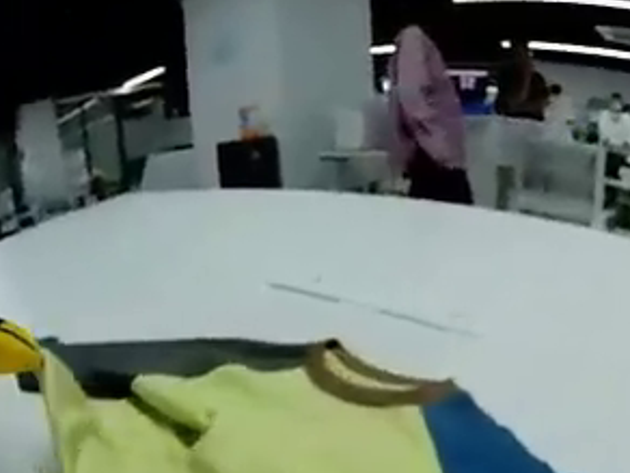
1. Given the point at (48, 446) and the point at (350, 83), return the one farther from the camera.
point at (350, 83)
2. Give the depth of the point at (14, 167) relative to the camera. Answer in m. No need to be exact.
4.7
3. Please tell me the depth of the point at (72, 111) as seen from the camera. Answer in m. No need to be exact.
5.2
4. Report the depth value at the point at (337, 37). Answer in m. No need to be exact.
3.3
